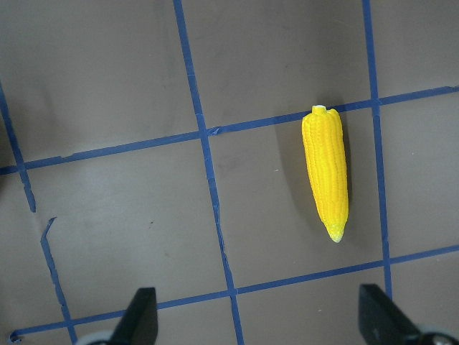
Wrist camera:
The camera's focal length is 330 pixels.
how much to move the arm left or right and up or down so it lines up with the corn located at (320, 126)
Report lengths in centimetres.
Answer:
Right by 9.7 cm, up by 9.0 cm.
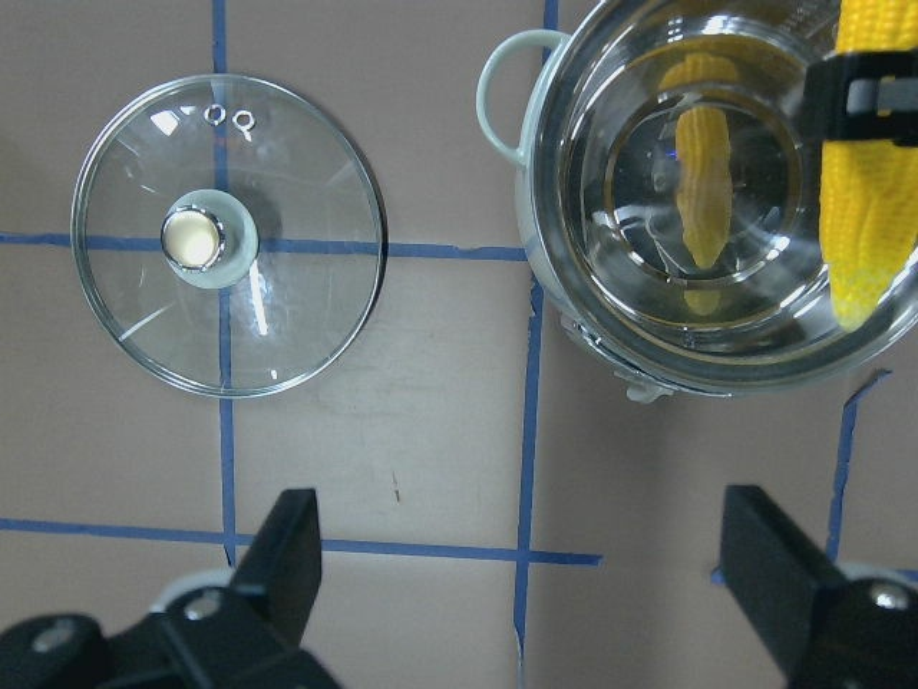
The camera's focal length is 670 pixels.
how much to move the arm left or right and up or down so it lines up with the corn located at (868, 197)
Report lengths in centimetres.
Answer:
Right by 14.5 cm, up by 7.2 cm.
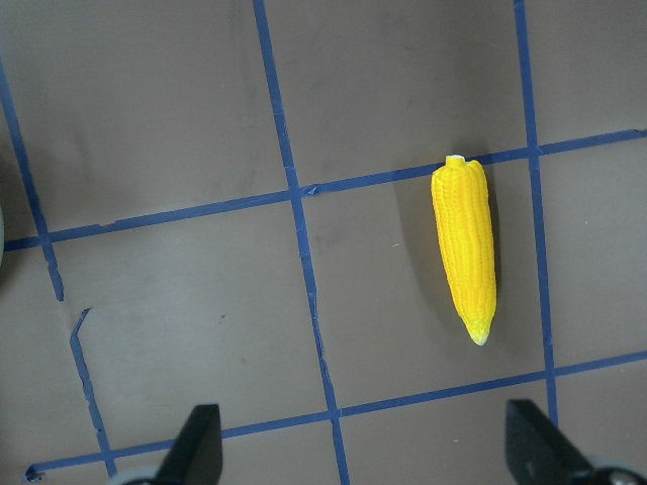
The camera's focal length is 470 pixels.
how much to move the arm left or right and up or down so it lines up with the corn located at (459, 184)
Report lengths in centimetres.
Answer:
Right by 10.6 cm, up by 8.4 cm.
